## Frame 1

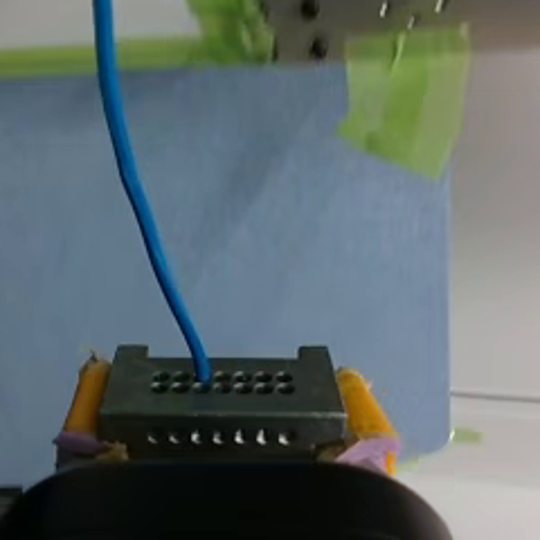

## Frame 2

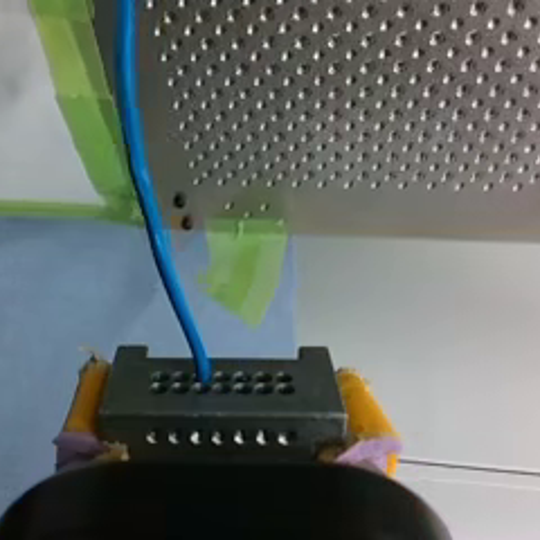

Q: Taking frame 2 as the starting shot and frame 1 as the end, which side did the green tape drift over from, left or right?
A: left
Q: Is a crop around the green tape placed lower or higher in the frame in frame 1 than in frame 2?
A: higher
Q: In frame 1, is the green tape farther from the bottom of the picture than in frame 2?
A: yes
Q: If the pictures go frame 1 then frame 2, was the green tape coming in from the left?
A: no
